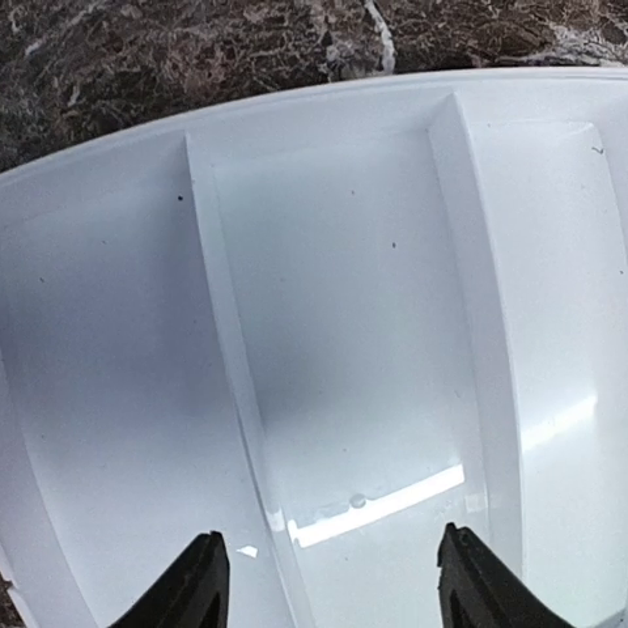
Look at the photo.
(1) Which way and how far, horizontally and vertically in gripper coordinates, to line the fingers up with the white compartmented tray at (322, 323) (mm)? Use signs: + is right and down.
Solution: (-3, -22)
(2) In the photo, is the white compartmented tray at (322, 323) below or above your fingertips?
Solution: Above.
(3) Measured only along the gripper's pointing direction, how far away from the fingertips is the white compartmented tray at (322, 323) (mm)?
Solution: 76
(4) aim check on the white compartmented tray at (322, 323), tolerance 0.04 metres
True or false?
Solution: True.
